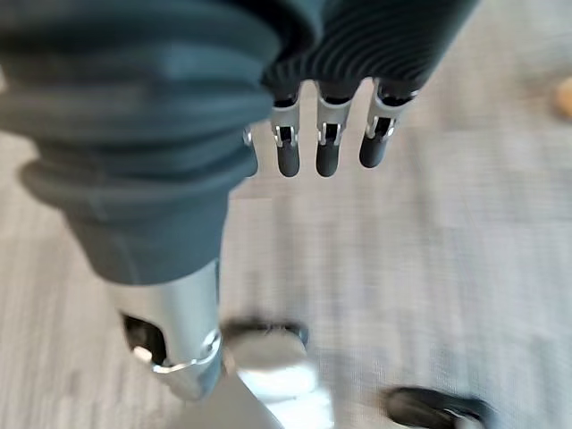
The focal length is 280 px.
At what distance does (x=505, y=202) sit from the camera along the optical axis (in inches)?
22.51

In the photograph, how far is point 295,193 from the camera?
62.0 cm

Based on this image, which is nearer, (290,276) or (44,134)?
(44,134)

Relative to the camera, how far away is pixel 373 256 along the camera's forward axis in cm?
58.0

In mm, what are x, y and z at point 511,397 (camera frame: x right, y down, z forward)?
(434, 309, 512)

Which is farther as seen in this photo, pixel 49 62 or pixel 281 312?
pixel 281 312

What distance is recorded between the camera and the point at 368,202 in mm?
601

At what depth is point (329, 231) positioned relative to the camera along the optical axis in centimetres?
59.7

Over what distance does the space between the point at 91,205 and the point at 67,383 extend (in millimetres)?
771

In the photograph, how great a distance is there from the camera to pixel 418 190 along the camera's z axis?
0.595 m

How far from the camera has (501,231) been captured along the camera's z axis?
0.563m

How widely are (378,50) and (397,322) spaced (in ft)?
1.910

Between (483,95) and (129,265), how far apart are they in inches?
31.47

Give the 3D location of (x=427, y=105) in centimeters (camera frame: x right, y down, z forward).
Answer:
(34.0, -27.2, 62.7)

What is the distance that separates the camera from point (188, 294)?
63mm

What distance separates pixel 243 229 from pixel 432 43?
0.567 meters

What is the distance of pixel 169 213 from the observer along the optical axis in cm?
4.7

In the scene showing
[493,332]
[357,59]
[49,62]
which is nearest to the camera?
[49,62]

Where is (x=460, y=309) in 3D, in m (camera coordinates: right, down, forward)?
(0.360, 0.157, 0.547)

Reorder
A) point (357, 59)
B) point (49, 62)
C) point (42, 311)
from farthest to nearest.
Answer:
point (42, 311), point (357, 59), point (49, 62)

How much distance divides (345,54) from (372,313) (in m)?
0.568

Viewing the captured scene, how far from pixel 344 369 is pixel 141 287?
22.74 inches

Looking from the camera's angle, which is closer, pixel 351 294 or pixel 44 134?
pixel 44 134
